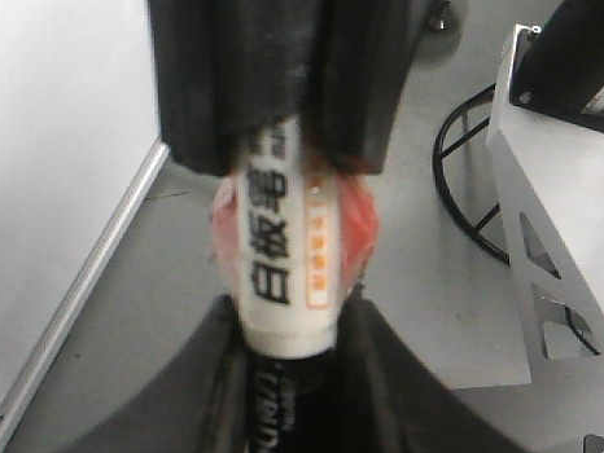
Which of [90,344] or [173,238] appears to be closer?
[90,344]

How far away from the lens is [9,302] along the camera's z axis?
0.390 meters

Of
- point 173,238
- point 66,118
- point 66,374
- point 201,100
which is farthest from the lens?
point 173,238

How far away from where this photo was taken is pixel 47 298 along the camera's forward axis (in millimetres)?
416

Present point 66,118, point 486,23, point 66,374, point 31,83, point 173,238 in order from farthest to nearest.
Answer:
point 486,23 > point 173,238 > point 66,374 > point 66,118 > point 31,83

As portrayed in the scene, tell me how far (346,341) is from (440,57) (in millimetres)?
1719

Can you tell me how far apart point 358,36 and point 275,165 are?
21 mm

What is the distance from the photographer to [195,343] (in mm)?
97

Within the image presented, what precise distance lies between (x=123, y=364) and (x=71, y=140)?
2.603ft

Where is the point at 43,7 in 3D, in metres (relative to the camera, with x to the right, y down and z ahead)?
(-0.156, -0.132, 0.379)

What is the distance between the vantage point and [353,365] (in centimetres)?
9.7

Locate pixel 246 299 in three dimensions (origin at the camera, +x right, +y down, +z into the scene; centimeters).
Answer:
(-0.8, 1.1, 9.8)

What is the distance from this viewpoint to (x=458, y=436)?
7.4cm

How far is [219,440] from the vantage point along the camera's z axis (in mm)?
77

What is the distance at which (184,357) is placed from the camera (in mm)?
93

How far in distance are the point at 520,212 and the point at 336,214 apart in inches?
17.40

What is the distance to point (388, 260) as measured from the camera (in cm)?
136.9

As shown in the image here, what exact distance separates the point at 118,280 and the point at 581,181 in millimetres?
934

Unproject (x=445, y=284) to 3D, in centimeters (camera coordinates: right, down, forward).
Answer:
(30.6, 12.3, 136.8)

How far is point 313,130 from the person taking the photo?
0.087m

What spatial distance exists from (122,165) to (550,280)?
0.346 meters

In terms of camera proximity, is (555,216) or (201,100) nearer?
(201,100)

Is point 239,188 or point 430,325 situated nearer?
point 239,188
